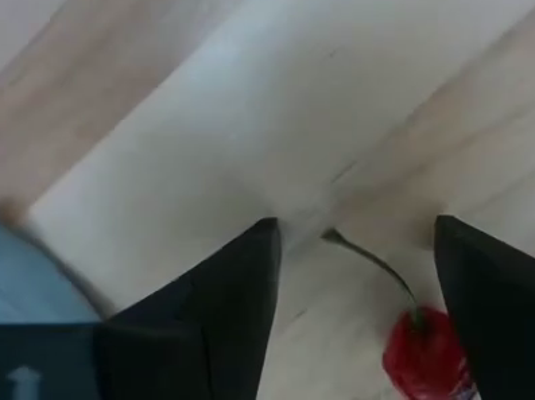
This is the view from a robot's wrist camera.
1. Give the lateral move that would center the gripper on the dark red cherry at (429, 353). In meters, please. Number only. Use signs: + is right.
0.018
